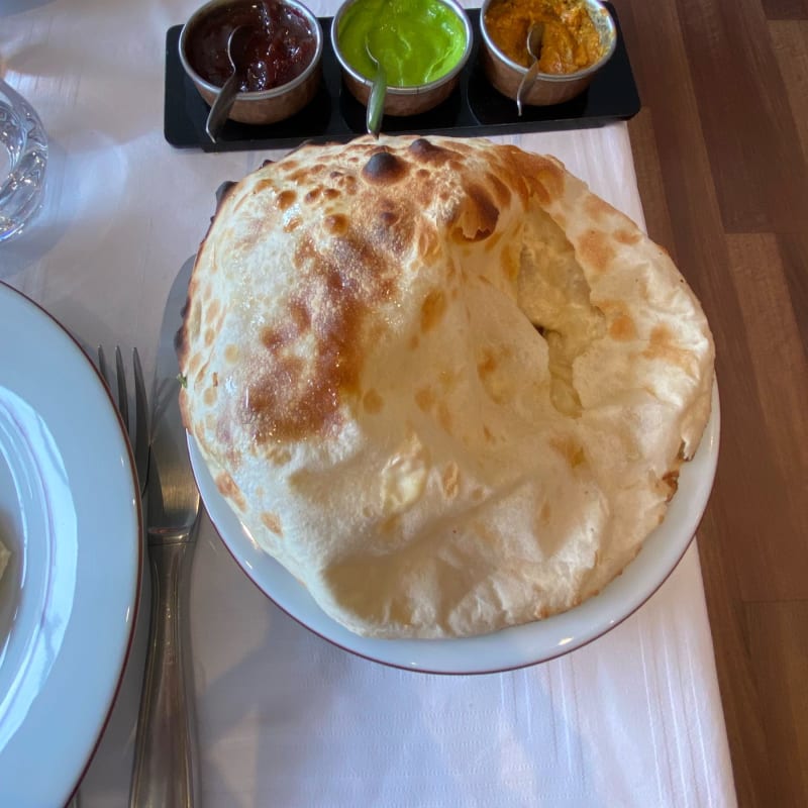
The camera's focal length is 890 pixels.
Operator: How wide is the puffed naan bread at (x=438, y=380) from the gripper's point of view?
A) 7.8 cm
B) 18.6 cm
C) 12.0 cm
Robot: B) 18.6 cm
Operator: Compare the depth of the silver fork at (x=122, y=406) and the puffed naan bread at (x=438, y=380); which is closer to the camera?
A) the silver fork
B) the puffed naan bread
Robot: B) the puffed naan bread
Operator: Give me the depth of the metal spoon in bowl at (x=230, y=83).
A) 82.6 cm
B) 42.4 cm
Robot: B) 42.4 cm
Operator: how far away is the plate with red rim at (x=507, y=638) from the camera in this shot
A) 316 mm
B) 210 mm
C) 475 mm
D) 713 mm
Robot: A) 316 mm
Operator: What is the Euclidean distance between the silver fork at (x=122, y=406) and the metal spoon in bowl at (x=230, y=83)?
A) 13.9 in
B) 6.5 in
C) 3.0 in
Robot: B) 6.5 in
